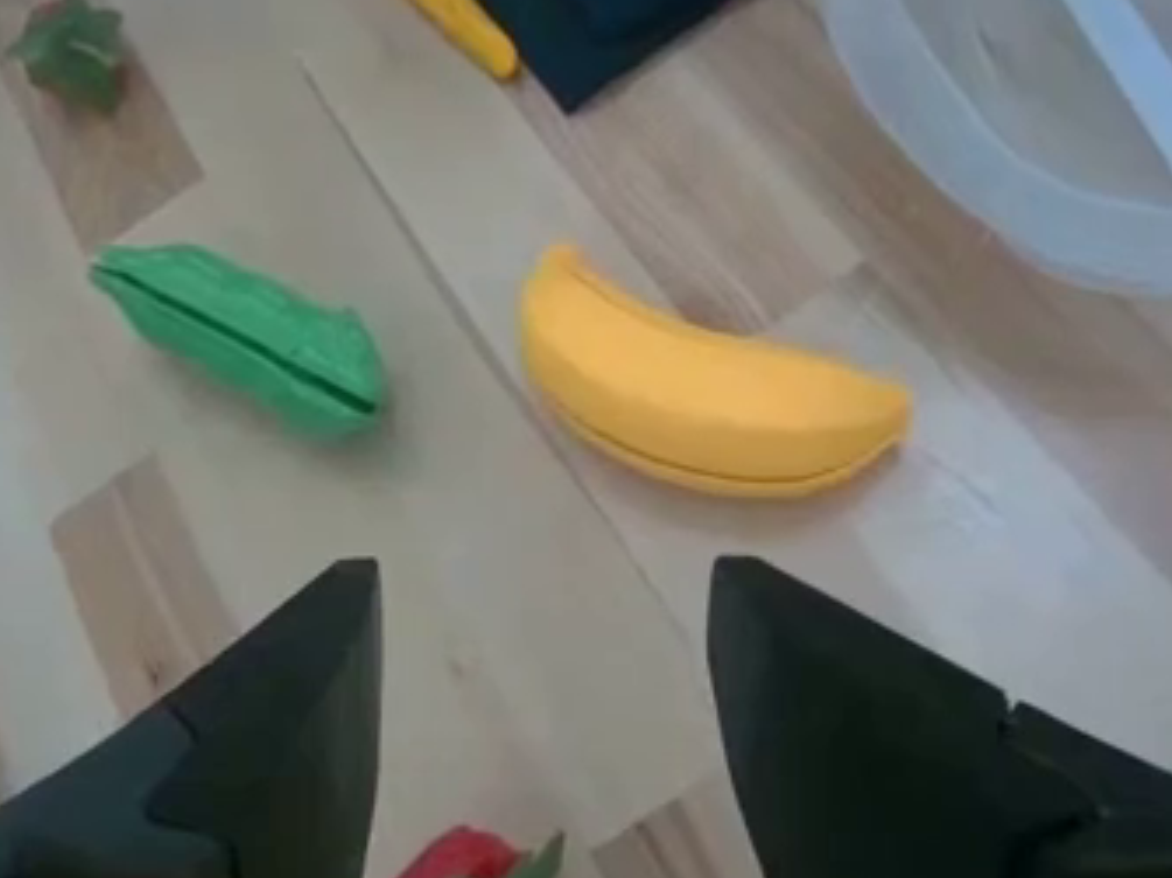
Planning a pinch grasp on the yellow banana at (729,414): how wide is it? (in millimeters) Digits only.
33
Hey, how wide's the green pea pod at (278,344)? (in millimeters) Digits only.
29
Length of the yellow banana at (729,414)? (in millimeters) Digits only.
83
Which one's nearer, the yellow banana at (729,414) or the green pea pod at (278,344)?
yellow banana
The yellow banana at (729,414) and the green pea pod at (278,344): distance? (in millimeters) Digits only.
114
